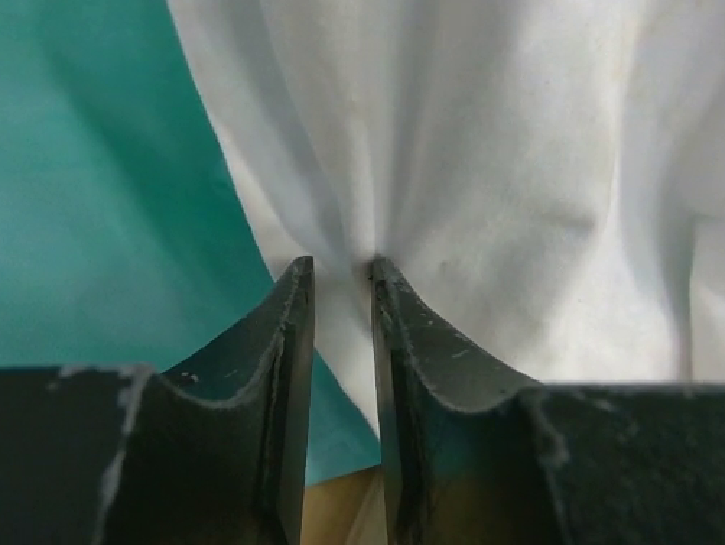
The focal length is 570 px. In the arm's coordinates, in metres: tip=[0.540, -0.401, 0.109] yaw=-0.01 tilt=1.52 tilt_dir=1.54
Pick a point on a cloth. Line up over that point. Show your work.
Cloth: at (501, 73)
Going straight down, the gripper lands at: (344, 273)
Error right in the image ≈ 0.013 m
Error up in the image ≈ 0.026 m
Image right, in the arm's axes = (cos(yaw), sin(yaw)) = (cos(-0.01), sin(-0.01)) = (1.000, -0.010)
Image up, in the arm's axes = (-sin(yaw), cos(yaw)) = (0.010, 1.000)
Move = error right × image right + error up × image up = 0.013 × (1.000, -0.010) + 0.026 × (0.010, 1.000) = (0.013, 0.026) m
Goal = tip + move = (0.540, -0.401) + (0.013, 0.026) = (0.553, -0.375) m
Distance to move = √(0.013² + 0.026²) = 0.029 m
Lined up before the move (within 0.02 m)? 0.029 ≥ 0.02, so no
